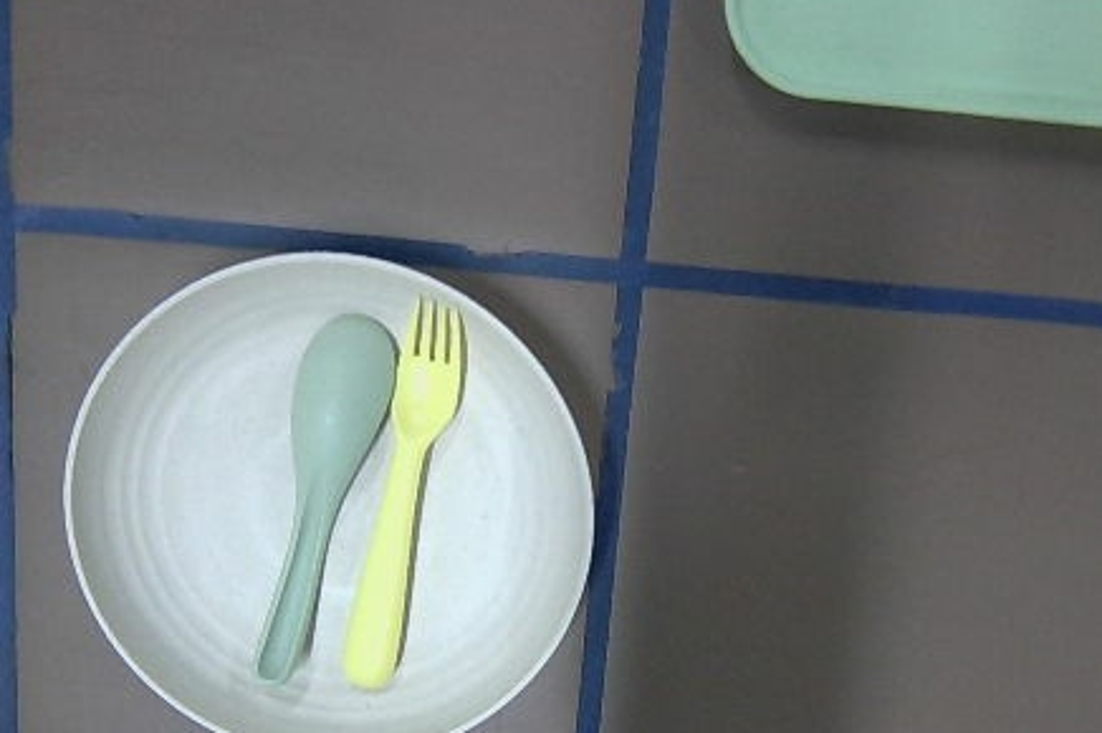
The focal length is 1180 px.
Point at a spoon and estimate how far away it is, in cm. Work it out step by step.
Pixel: (347, 367)
Endpoints: (269, 681), (361, 315)
Apparent size = sqrt((361 - 269)**2 + (681 - 315)**2) = 377 px
True size ~ 15.5 cm
Distance from the camera = focal length * true size / apparent size = 1180 * 15.5 / 377 = 48.5 cm
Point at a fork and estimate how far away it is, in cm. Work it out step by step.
Pixel: (433, 362)
Endpoints: (370, 689), (443, 306)
Apparent size = sqrt((443 - 370)**2 + (689 - 306)**2) = 390 px
True size ~ 15.6 cm
Distance from the camera = focal length * true size / apparent size = 1180 * 15.6 / 390 = 47.2 cm
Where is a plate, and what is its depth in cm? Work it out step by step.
Pixel: (180, 468)
Endpoints: (64, 505), (590, 505)
Apparent size = 590 - 64 = 526 px
True size ~ 20.2 cm
Distance from the camera = focal length * true size / apparent size = 1180 * 20.2 / 526 = 45.3 cm
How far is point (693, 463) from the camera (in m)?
0.472
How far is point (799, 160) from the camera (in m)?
0.447
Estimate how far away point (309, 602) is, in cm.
47.8
